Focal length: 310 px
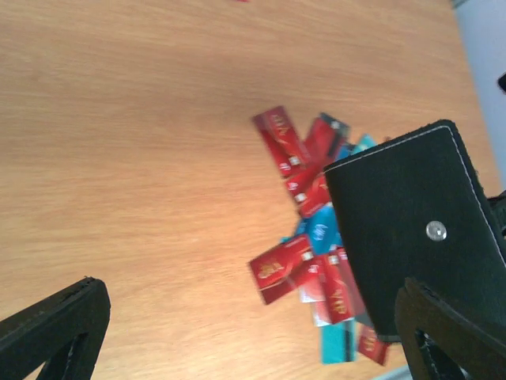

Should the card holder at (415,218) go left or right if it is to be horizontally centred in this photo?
Left

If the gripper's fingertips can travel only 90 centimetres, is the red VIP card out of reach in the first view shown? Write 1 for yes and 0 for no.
0

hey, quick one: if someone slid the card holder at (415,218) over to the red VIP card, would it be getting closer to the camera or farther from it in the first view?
Farther

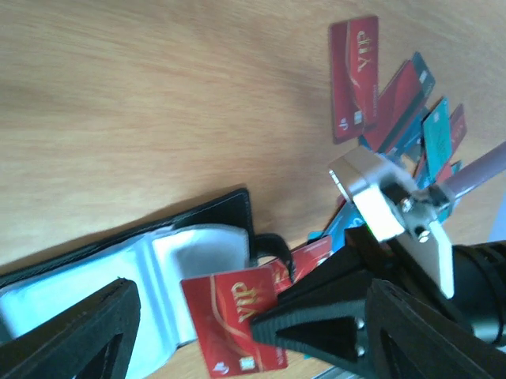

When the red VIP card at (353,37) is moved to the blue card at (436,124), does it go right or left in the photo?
Right

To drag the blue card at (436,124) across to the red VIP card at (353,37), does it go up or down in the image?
Up

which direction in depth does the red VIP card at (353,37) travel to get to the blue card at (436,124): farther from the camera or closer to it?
Farther

